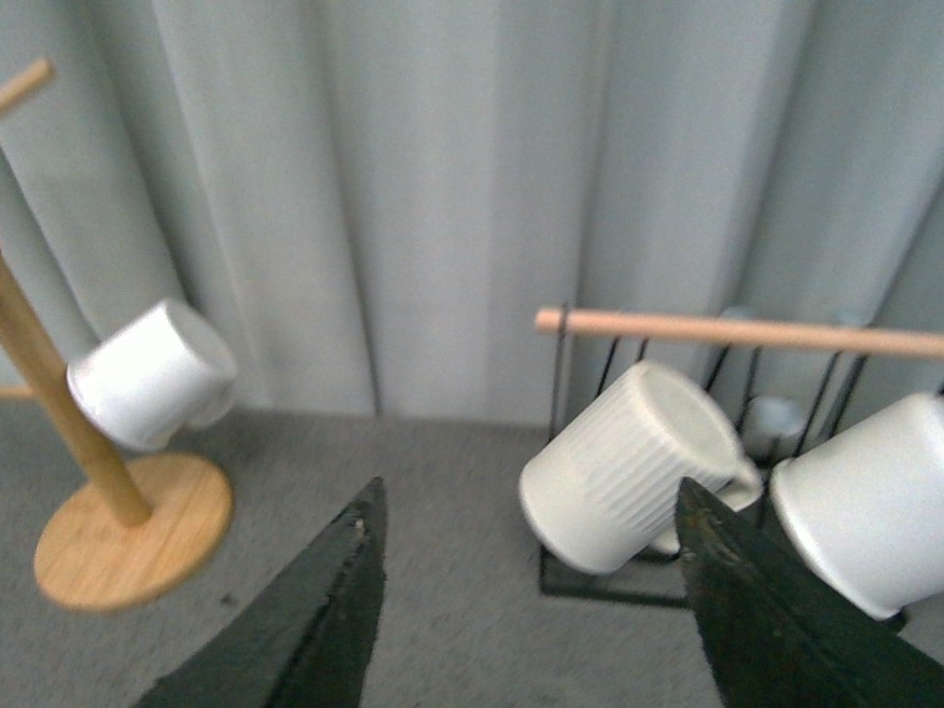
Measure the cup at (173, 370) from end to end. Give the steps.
Real size: about 8.6 cm
Endpoints: (94, 424), (220, 339)
Apparent size = sqrt((220 - 94)^2 + (424 - 339)^2) = 152 px
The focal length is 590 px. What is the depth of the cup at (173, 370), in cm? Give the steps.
Distance from the camera = focal length * real size / apparent size = 590 * 8.6 / 152 = 33.4 cm
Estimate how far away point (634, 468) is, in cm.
28.9
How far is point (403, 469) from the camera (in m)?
0.471
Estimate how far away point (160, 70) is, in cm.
36.3
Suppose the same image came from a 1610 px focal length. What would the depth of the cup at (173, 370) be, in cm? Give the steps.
Distance from the camera = focal length * real size / apparent size = 1610 * 8.6 / 152 = 91.1 cm
